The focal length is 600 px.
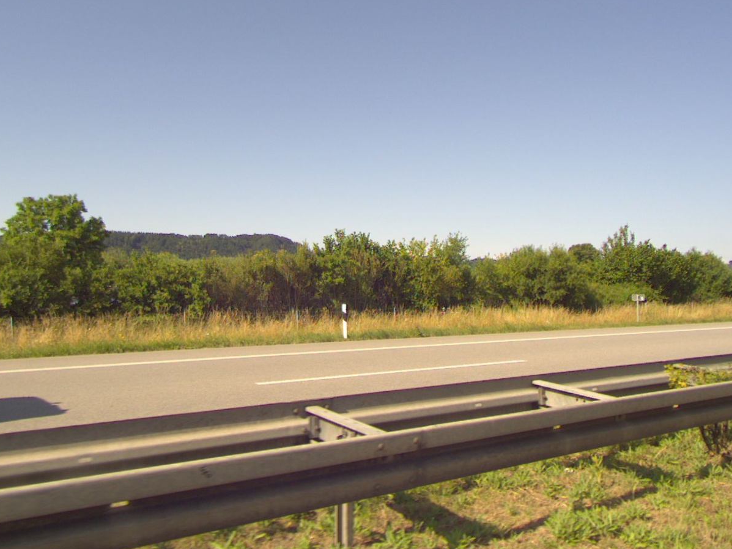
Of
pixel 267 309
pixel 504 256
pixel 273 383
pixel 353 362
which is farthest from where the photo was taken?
pixel 504 256

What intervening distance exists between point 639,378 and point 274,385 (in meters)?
4.49

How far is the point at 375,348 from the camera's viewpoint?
529 inches

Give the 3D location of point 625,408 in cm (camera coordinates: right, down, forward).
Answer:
(176, 88, 441)

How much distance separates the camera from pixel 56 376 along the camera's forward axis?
873cm

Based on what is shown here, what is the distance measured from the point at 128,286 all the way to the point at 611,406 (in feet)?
75.2

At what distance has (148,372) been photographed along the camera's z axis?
9.44 m

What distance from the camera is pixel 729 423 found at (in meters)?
6.30

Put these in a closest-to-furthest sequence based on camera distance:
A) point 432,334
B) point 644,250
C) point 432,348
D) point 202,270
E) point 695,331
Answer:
point 432,348 → point 432,334 → point 695,331 → point 202,270 → point 644,250

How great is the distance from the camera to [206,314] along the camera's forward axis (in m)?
24.0

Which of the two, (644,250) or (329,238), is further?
(644,250)

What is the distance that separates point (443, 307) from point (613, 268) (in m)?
19.7

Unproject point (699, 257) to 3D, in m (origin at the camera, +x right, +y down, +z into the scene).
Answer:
(25.83, -1.28, 50.93)

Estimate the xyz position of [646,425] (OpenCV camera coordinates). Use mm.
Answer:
(1886, 988, 4391)

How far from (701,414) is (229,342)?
11.7 meters

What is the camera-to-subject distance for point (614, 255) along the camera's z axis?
45629 mm

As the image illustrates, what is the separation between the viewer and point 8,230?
20.0ft

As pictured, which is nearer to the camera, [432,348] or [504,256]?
[432,348]

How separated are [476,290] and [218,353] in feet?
88.0

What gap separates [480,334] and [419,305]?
51.5 ft

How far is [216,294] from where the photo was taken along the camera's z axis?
26.8 metres

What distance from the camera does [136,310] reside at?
2402 centimetres

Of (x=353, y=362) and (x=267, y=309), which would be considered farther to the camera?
(x=267, y=309)
